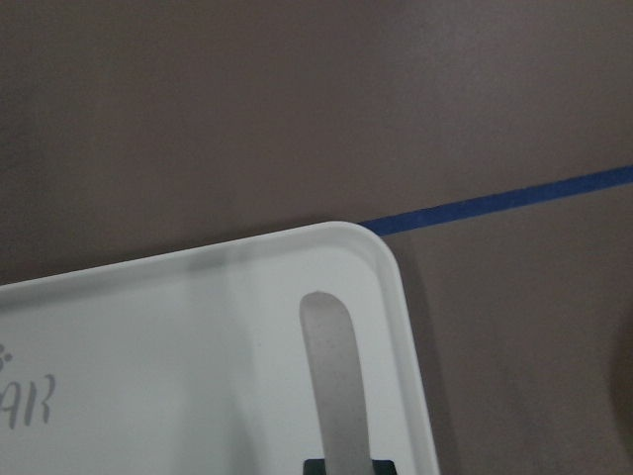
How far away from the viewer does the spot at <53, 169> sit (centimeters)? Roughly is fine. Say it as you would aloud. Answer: twenty-five centimetres
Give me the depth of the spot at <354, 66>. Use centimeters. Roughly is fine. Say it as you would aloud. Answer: twenty-six centimetres
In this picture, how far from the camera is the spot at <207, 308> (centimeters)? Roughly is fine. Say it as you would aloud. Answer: twenty-four centimetres
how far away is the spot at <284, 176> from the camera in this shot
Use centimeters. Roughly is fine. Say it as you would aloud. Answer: twenty-five centimetres
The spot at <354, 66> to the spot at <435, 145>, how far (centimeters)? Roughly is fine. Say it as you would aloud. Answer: six centimetres
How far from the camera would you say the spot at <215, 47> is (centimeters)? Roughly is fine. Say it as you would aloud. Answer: twenty-six centimetres
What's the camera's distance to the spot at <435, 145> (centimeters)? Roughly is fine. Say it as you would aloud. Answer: twenty-six centimetres
